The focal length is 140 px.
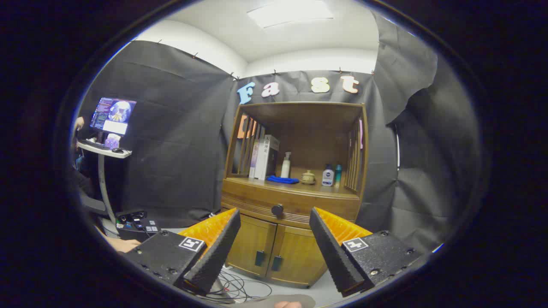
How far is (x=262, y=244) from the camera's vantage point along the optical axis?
1.468 ft

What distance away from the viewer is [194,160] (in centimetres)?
112.2

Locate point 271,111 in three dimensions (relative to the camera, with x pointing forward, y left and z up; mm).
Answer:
(639, 32, 251)

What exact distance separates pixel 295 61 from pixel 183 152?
6.486 ft

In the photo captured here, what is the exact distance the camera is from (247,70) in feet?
6.235

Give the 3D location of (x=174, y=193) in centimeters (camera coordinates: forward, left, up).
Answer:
(92.7, 93.1, -37.8)

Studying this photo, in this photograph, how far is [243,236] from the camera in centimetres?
48.0

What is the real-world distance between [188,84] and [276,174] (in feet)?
4.239

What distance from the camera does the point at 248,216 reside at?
491mm

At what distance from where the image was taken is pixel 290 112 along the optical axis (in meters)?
0.621

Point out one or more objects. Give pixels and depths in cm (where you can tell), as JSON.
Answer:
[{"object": "monitor", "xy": [112, 115]}, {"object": "small brown pot", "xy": [308, 176], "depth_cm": 72.4}, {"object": "teal bottle", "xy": [338, 173], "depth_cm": 72.8}, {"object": "wooden cabinet", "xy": [295, 188]}, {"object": "white pump bottle", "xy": [286, 165], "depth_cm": 79.3}, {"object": "dark box", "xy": [137, 222]}]

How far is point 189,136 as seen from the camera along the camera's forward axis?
1069 mm

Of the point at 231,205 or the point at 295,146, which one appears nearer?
the point at 231,205

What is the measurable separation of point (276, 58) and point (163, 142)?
6.997 ft

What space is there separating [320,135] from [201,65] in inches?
61.22

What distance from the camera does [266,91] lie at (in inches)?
52.86

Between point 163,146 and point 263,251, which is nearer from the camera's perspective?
point 263,251

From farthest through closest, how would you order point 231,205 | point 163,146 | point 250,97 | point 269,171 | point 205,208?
point 250,97, point 205,208, point 163,146, point 269,171, point 231,205
